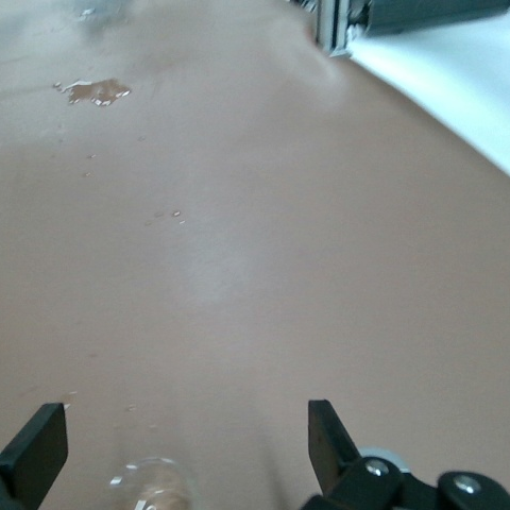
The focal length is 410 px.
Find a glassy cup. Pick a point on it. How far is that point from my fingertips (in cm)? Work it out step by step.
Where the fingertips would meet: pixel (189, 406), depth ≈ 16.4 cm
Glassy cup: pixel (152, 481), depth ≈ 26.5 cm
Forward = object depth - fingertip depth = 26.5 - 16.4 = 10.1 cm
Right of the fingertips ≈ -3.0 cm
Down from the fingertips ≈ 8.6 cm
Distance = √(forward² + right² + down²) = √(10.1² + (-3.0)² + 8.6²) = 13.6 cm
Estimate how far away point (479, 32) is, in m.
0.680
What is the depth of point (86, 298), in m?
0.379
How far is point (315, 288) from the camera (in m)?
0.353
